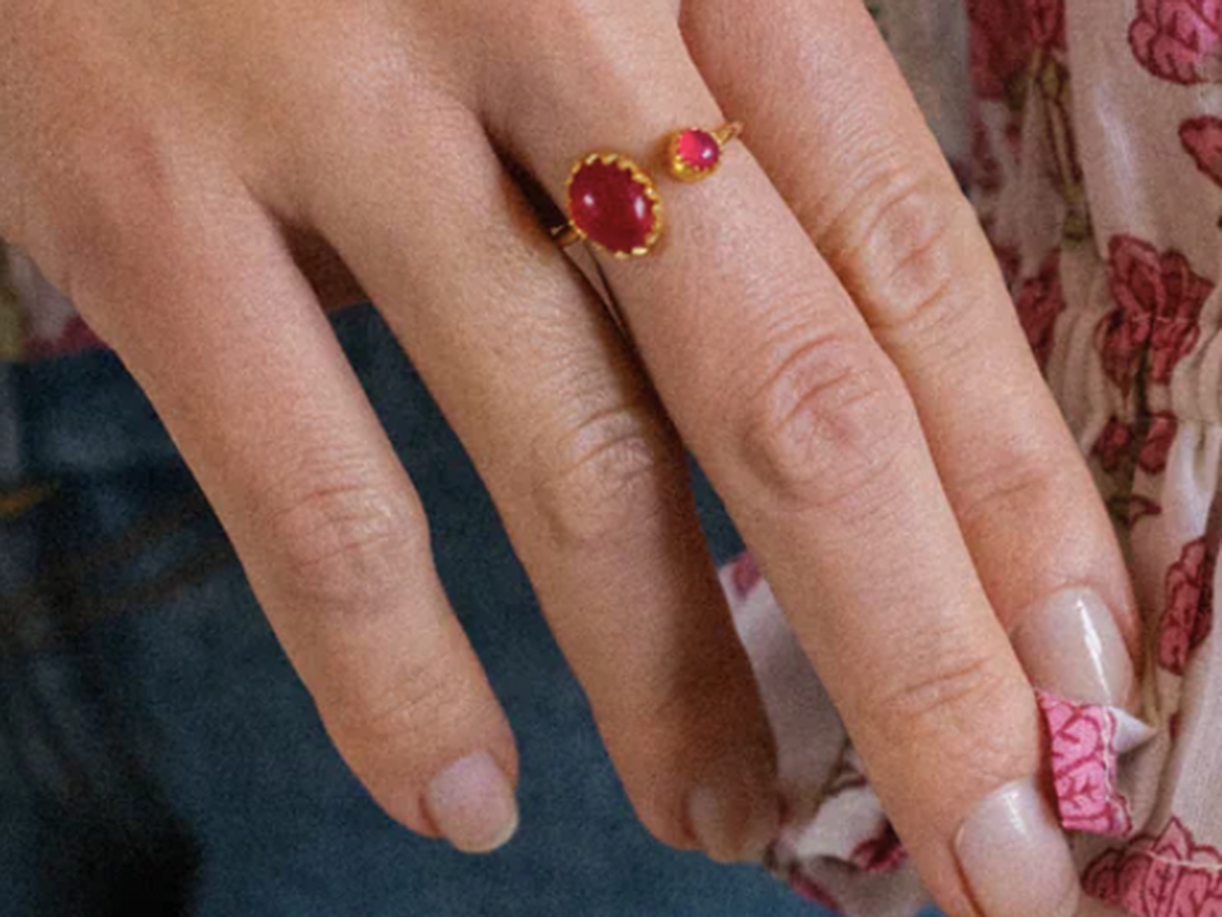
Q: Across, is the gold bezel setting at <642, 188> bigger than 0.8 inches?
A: no
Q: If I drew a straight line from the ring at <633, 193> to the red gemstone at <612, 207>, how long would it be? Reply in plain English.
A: About 0.1 inches, straight-line.
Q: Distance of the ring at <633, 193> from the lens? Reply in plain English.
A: Approximately 9.1 inches.
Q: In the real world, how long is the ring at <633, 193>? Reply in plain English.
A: I'd guess 0.8 inches.
